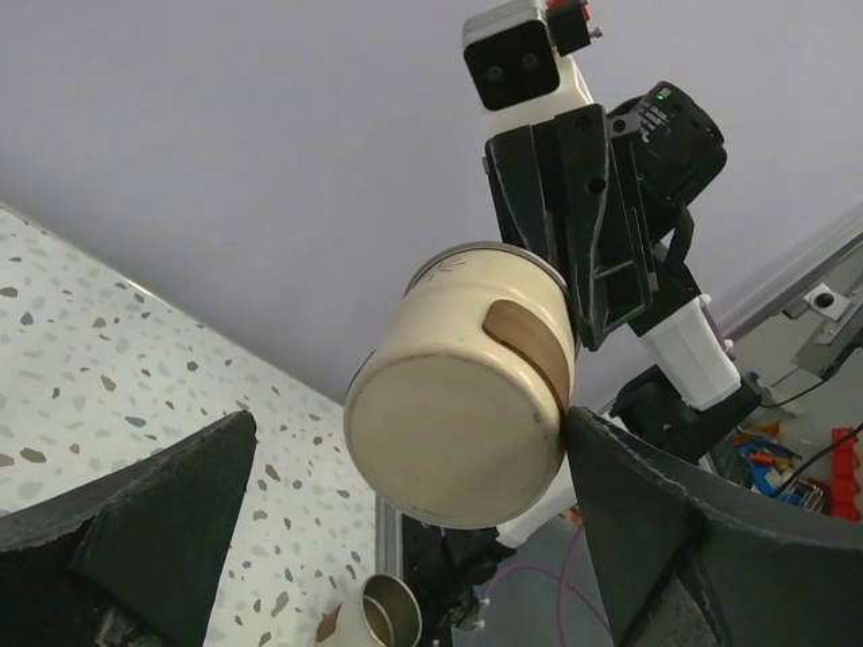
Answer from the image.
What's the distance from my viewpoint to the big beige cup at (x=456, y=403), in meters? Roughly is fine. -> Around 0.14 meters
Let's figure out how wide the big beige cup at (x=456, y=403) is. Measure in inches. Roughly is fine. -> Around 2 inches
